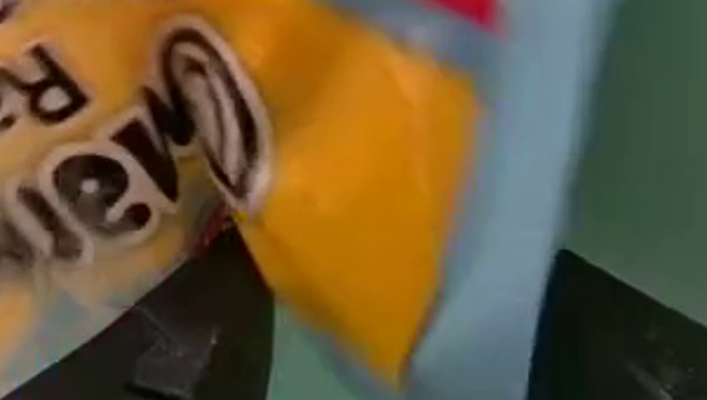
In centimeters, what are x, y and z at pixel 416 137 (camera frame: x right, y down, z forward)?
(0.6, -0.6, 7.6)

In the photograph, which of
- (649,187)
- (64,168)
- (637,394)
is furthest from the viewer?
(649,187)

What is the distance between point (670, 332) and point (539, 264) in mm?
13

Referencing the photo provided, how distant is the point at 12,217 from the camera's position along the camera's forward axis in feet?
0.317

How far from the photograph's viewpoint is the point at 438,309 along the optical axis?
79 millimetres

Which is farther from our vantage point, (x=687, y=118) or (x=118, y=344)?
(x=687, y=118)

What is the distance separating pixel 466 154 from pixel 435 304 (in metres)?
0.016

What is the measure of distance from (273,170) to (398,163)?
0.043 feet

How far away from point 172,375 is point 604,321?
4.0 centimetres

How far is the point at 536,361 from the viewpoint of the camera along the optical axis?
83 mm

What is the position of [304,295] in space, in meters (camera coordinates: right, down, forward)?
(-0.005, 0.010, 0.082)

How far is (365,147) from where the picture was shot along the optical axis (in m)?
0.077

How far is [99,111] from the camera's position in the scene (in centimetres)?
8.7

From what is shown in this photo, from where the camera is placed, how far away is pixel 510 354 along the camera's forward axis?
80 millimetres

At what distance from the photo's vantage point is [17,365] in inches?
4.14

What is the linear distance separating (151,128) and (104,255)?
1.9 cm

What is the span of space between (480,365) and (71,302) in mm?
53

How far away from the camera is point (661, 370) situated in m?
0.065

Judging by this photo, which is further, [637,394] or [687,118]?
[687,118]

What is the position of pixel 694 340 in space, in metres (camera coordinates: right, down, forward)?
(0.030, 0.012, 0.070)

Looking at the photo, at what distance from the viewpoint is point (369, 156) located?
0.077m

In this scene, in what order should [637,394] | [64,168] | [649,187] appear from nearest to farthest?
[637,394] < [64,168] < [649,187]

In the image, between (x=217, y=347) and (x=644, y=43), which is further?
(x=644, y=43)
